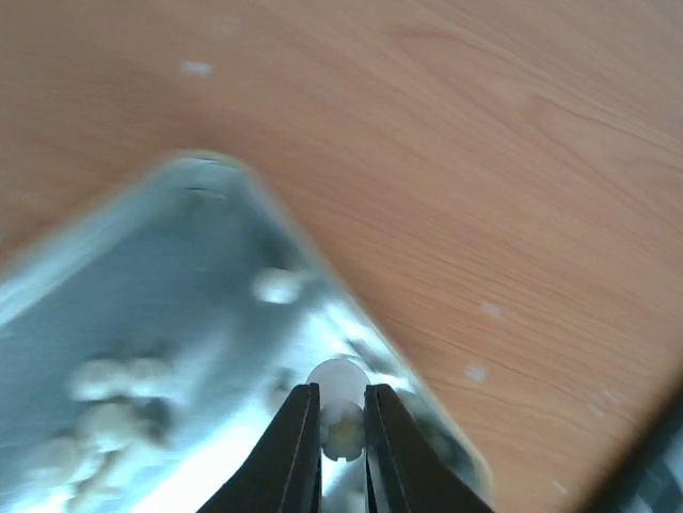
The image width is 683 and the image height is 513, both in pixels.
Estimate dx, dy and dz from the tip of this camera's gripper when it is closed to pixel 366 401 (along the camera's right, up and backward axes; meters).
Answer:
(0.004, 0.006, 0.010)

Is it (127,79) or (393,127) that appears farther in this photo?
(393,127)

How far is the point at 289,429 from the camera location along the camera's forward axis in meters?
0.071

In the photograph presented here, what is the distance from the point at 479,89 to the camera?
0.264 meters

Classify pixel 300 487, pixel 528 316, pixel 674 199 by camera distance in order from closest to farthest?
pixel 300 487, pixel 528 316, pixel 674 199

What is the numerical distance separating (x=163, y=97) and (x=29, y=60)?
0.174ft

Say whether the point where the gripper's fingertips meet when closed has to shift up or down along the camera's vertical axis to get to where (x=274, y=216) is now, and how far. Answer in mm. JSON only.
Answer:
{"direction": "up", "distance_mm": 55}

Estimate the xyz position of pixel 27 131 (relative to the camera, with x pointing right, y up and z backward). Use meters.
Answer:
(-0.128, 0.052, -0.170)

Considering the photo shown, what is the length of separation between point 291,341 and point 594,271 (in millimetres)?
220

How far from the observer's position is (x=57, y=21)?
179mm

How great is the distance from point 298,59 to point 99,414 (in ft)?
0.623

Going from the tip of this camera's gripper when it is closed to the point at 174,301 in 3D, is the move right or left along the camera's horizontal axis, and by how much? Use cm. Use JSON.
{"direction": "left", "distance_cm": 7.2}

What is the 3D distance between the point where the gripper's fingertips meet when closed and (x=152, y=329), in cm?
11.4

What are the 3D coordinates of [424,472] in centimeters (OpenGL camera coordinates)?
(1.2, -3.0, -5.8)

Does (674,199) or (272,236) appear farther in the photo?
(674,199)

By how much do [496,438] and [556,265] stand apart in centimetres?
11.7

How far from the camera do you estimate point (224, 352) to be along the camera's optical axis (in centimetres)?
18.7

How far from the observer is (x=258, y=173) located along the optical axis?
205 mm

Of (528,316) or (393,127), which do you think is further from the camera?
(528,316)

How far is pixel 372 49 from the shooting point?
23.7cm

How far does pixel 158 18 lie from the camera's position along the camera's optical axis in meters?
0.195

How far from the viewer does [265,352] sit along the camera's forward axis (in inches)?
7.62

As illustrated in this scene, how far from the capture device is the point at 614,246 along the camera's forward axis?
0.970 feet

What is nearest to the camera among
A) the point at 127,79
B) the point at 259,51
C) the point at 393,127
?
the point at 127,79

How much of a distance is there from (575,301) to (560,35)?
0.191 m

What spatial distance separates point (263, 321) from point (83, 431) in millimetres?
82

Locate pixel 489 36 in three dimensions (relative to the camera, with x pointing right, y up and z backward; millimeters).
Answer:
(99, 145, -272)
